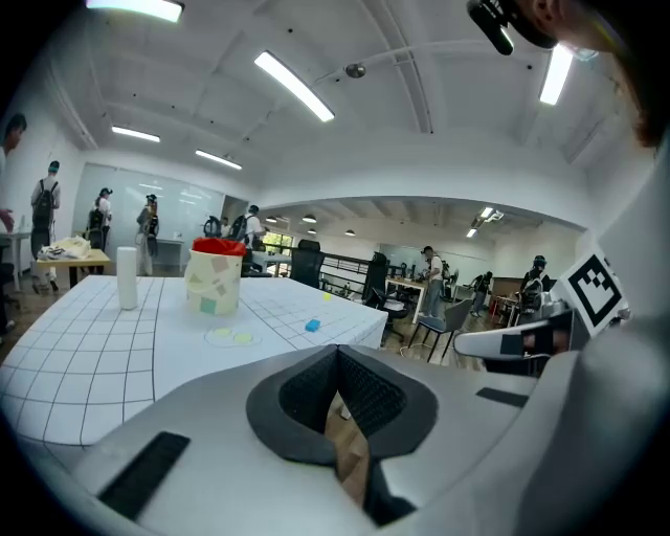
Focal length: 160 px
Question: Is the blue block at (312, 326) nearer than 38 cm to the camera or not?
Answer: no

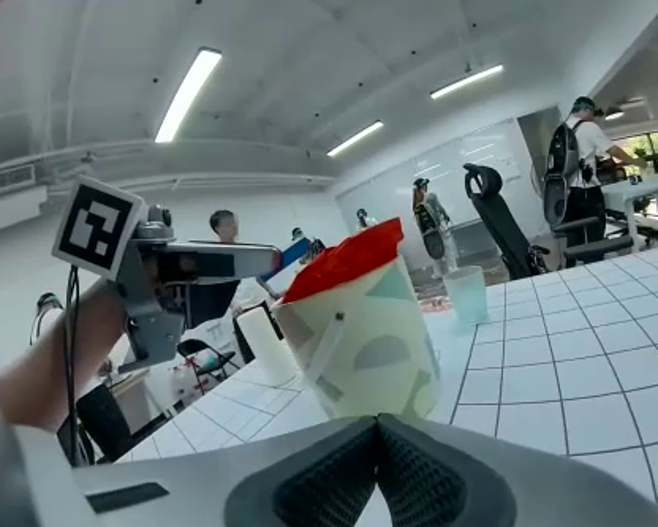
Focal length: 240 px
Question: Is the red-lined container at (348, 323) nearer than 50 cm to the camera or not?
Answer: yes

